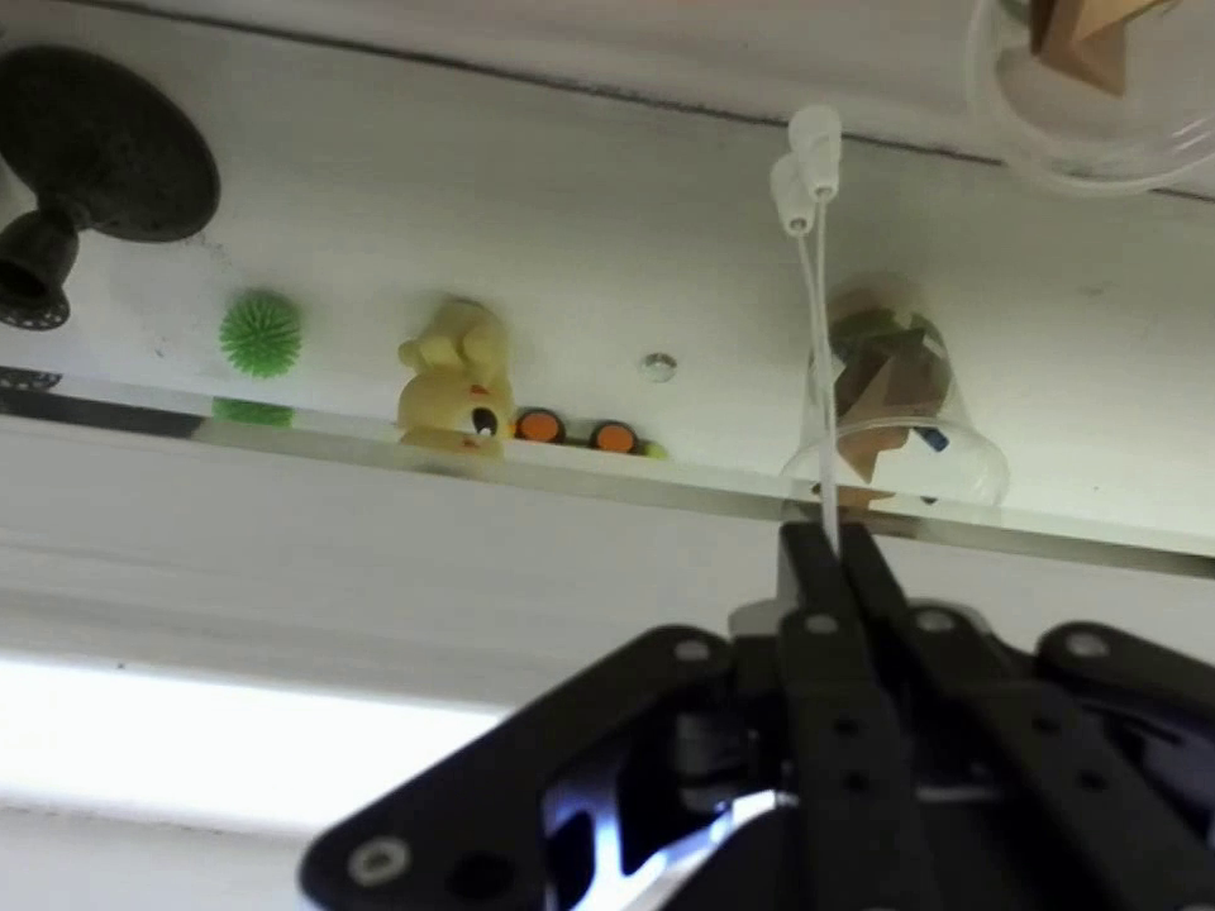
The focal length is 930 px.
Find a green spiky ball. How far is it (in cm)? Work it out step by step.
Pixel: (260, 333)
Edge pixels: (260, 290), (260, 377)
Apparent size = 377 - 290 = 87 px
Real size ~ 4.3 cm
Depth = focal length * real size / apparent size = 930 * 4.3 / 87 = 46.0 cm
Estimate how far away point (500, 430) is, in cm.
41.9
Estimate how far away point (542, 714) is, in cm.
10.7
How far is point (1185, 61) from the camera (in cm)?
33.7
